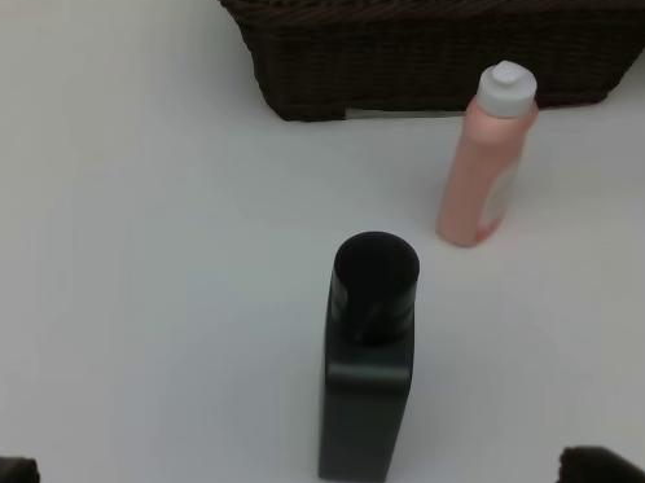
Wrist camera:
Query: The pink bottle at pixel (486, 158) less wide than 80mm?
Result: yes
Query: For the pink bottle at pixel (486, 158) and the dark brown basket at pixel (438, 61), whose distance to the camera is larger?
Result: the dark brown basket
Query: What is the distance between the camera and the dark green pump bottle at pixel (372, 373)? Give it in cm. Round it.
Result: 29cm
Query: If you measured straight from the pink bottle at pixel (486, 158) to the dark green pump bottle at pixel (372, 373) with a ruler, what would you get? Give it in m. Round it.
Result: 0.16m
